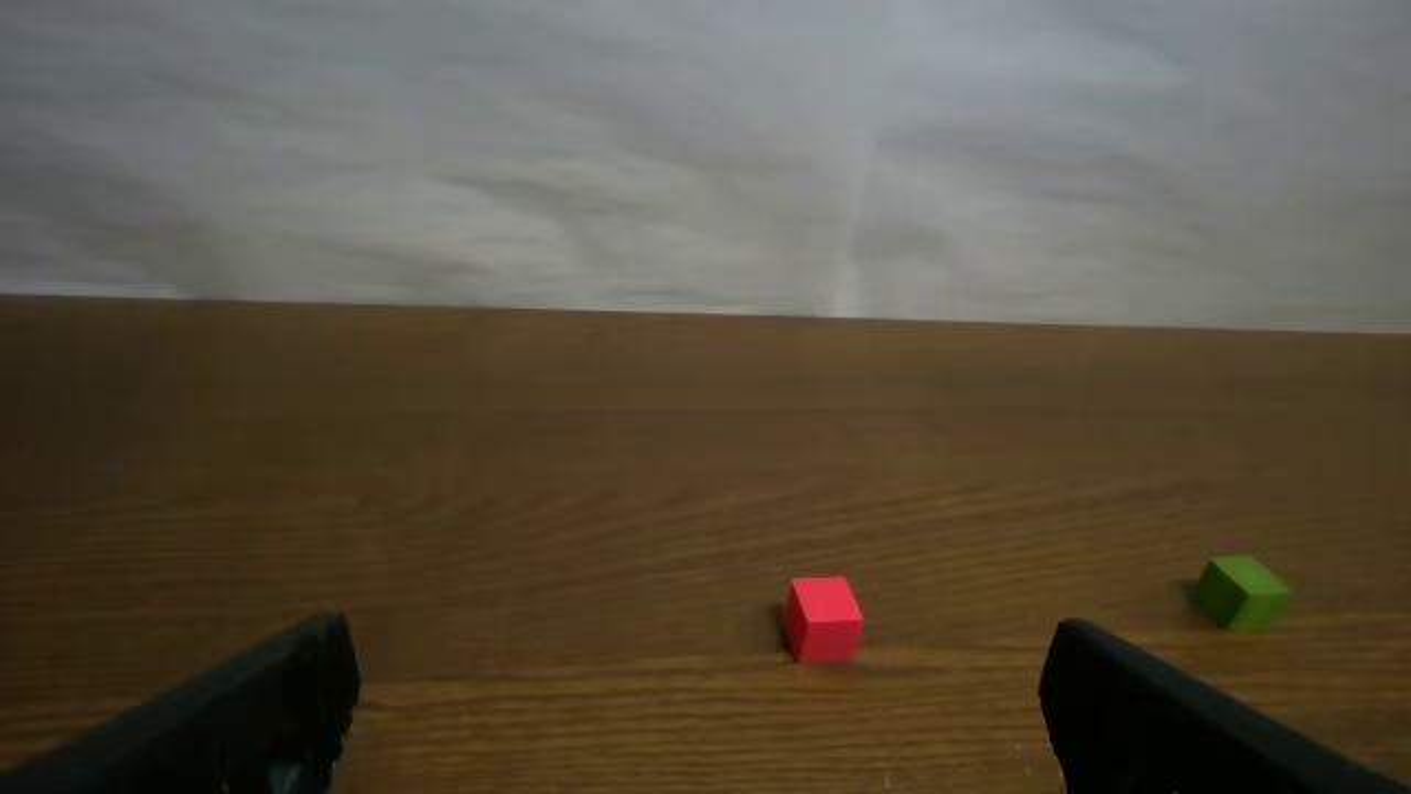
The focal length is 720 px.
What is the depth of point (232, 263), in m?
0.57
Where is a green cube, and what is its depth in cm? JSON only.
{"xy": [1246, 594], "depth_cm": 35.4}
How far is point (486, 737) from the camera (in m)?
0.28
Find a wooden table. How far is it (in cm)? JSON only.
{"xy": [552, 486], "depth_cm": 41.4}
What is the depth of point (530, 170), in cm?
56.8
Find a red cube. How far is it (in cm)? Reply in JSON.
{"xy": [823, 618], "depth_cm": 31.1}
